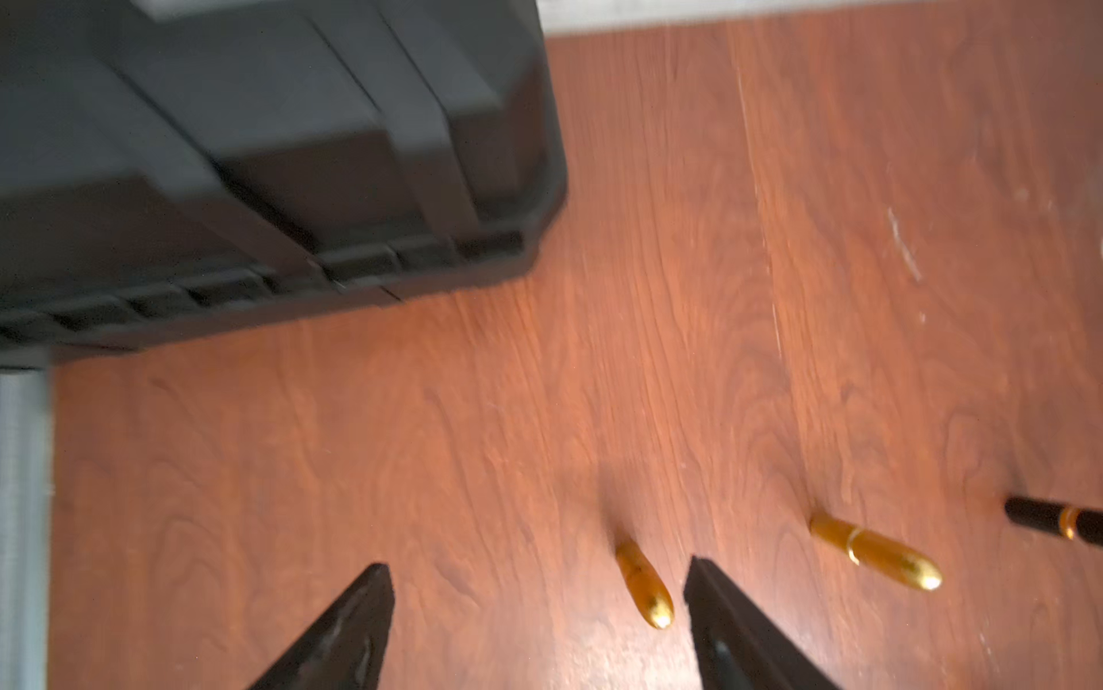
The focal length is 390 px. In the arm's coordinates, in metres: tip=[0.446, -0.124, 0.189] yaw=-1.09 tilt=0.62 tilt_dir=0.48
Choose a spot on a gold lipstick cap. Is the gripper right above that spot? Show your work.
Gold lipstick cap: at (871, 549)
Spot straight below the gripper: (544, 473)
Error right in the image ≈ 0.184 m
Error up in the image ≈ -0.035 m
Image right, in the arm's axes = (cos(yaw), sin(yaw)) = (cos(-1.09), sin(-1.09)) = (0.462, -0.887)
Image up, in the arm's axes = (-sin(yaw), cos(yaw)) = (0.887, 0.462)
Move = error right × image right + error up × image up = 0.184 × (0.462, -0.887) + (-0.035) × (0.887, 0.462) = (0.054, -0.179) m
Goal = tip + move = (0.446, -0.124) + (0.054, -0.179) = (0.500, -0.303) m
Distance to move = √(0.054² + (-0.179)²) = 0.187 m
Lined up (within 0.02 m)? 0.187 ≥ 0.02, so no
